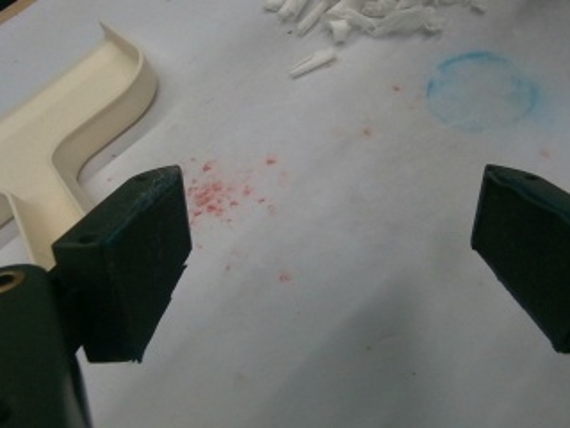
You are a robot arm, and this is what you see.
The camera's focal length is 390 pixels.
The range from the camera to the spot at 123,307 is 0.08m.
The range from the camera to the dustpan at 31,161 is 0.23m.
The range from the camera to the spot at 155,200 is 0.09m.
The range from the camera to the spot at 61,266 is 0.07m.
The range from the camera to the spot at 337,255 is 0.14m.
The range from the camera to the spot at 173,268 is 0.10m.
